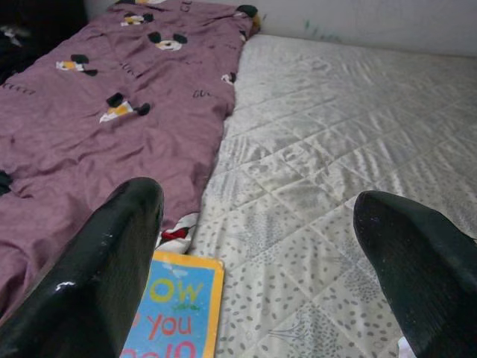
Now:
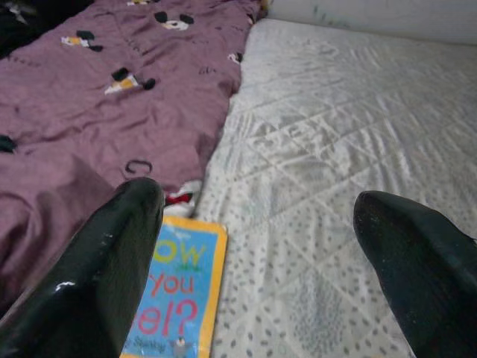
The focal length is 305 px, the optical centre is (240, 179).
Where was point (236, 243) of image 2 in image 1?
[233, 277]
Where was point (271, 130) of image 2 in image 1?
[266, 154]
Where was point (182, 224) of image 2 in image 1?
[179, 261]
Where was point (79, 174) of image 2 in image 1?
[75, 217]
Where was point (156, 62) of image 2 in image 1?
[150, 85]
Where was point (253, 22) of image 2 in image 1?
[245, 39]
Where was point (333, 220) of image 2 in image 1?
[328, 249]
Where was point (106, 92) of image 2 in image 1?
[101, 120]
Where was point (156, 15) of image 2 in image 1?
[149, 35]
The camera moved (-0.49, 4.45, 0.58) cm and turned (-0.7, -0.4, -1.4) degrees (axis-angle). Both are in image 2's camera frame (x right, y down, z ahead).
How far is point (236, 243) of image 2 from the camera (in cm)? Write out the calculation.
Same point in image 1: (233, 277)
Lens distortion: small
Without the rotation = (233, 277) rotated by (0.7, 0.4, 1.4) degrees = (233, 273)
Shift in y = 273 - 243 = 30 px
Pixels from centre = 273 - 179 = 94 px
Depth = (focal length * move down - pixels from centre * move ahead) / shift = (305 * 4.45 - 94 * 0.58) / 30 = (1357.25 - 54.52) / 30 = 1302.73 / 30 = 43.4 cm
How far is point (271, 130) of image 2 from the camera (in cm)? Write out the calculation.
Same point in image 1: (266, 154)
Lens distortion: small
Without the rotation = (266, 154) rotated by (0.7, 0.4, 1.4) degrees = (269, 151)
Shift in y = 151 - 130 = 21 px
Pixels from centre = 151 - 179 = -28 px
Depth = (focal length * move down - pixels from centre * move ahead) / shift = (305 * 4.45 - (-28) * 0.58) / 21 = (1357.25 - (-16.24)) / 21 = 1373.49 / 21 = 65.4 cm
